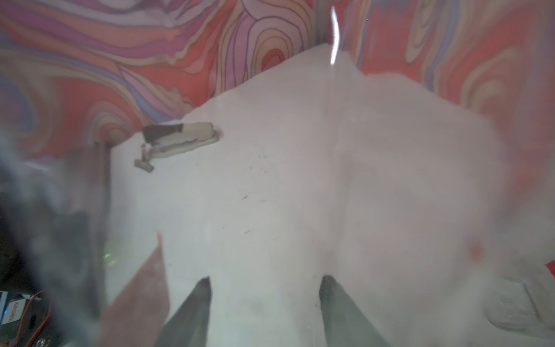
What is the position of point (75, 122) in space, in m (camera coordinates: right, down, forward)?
(-0.446, -0.110, 0.451)

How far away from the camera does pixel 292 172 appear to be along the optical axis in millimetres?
345

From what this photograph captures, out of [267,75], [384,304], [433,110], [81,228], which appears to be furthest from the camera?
[267,75]

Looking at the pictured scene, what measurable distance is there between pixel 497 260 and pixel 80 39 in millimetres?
742

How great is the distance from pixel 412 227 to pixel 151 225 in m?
0.39

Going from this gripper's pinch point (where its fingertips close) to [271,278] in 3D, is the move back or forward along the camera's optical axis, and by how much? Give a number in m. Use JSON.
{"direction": "forward", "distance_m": 0.155}

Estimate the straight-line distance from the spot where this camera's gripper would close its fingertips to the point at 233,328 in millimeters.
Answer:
180

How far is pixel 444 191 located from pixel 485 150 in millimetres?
121

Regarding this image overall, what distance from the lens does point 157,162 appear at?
1.319 feet

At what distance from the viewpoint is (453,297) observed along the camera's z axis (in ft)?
0.71

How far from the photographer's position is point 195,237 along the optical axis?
0.30m

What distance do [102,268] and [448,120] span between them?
64.0cm

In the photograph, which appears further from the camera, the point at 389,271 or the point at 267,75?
the point at 267,75

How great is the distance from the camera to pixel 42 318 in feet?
0.82

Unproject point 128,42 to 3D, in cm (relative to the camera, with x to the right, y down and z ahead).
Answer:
(-30.0, -26.2, 41.8)

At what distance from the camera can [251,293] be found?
9.57 inches

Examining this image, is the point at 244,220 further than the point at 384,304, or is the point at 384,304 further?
the point at 244,220

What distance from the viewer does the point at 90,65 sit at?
1.344 feet

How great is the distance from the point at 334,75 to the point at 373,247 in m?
0.42

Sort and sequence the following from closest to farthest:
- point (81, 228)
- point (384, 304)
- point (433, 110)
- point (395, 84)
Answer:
point (384, 304), point (81, 228), point (433, 110), point (395, 84)

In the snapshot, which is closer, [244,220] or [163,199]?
[244,220]

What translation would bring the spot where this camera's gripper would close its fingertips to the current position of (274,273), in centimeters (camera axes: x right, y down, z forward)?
(0.8, 7.2, 15.9)

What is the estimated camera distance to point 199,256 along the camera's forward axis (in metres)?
0.28

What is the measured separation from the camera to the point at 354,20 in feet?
1.82

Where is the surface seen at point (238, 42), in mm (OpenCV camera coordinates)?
(-81, -336, 538)

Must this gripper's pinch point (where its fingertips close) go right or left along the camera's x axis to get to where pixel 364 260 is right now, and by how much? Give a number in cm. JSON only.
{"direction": "right", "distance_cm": 12.3}

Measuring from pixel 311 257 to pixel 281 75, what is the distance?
0.46 m
